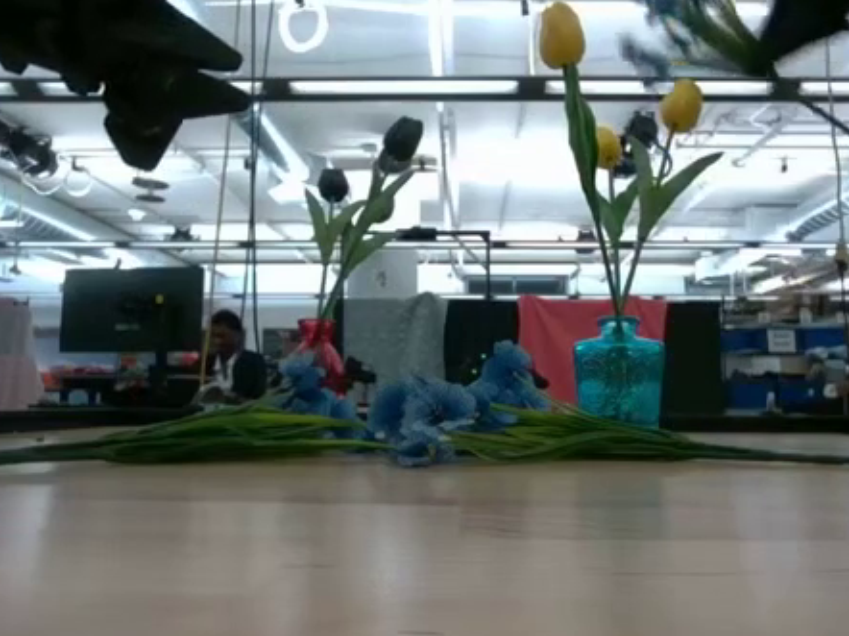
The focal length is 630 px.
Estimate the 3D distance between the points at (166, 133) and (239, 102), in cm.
10.0
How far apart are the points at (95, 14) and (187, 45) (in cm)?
4.5
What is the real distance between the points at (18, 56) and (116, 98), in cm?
5.3
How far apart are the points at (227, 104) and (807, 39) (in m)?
0.450
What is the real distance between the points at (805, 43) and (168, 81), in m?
0.482
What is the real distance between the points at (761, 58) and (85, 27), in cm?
49.0
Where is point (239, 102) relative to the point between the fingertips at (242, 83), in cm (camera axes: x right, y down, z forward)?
-0.7, 0.7, 1.3
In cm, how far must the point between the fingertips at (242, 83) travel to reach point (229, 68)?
1.8
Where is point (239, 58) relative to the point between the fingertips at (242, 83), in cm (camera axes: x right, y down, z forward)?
0.4, -0.8, -1.7
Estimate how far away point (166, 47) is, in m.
0.344
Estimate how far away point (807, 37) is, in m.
0.505
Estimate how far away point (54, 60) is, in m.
0.361
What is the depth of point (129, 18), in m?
0.347
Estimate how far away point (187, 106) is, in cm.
38.7
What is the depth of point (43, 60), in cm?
36.5
